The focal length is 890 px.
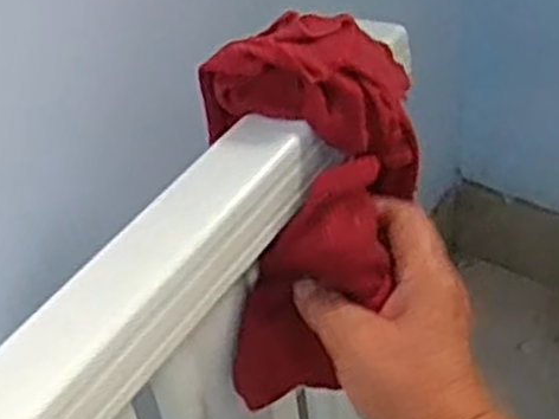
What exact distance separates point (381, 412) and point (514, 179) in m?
0.708

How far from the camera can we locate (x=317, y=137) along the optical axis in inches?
17.26

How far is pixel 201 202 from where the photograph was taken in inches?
15.79

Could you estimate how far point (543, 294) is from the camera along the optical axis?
1.072 m

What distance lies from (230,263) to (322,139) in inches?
3.14

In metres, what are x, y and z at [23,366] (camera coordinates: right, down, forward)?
(-0.097, 0.060, 0.342)

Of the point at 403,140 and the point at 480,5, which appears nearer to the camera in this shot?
the point at 403,140

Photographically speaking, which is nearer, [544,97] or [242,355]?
[242,355]

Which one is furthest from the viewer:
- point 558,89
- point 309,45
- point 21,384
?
point 558,89

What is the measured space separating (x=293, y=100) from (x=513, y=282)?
72.6 cm

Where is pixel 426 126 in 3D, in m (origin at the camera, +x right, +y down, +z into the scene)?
(0.181, -0.102, 1.084)

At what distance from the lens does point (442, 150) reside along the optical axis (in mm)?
1088

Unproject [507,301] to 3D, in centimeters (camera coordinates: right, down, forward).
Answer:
(28.1, 11.3, 108.9)

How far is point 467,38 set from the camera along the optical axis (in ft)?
3.297

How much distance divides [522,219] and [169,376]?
2.390ft

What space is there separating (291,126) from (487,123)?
65.2cm

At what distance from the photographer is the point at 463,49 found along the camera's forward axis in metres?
1.015

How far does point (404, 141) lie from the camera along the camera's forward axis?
1.467 ft

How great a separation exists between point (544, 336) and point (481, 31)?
0.380 metres

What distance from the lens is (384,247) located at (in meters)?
0.437

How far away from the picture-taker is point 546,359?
1025 millimetres

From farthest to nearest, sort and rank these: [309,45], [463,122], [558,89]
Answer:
1. [463,122]
2. [558,89]
3. [309,45]
